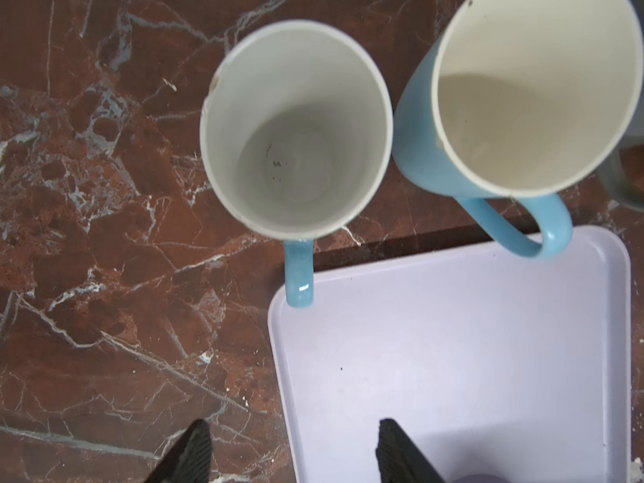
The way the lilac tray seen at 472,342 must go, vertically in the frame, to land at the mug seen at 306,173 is up.
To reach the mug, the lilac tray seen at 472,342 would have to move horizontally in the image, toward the left.
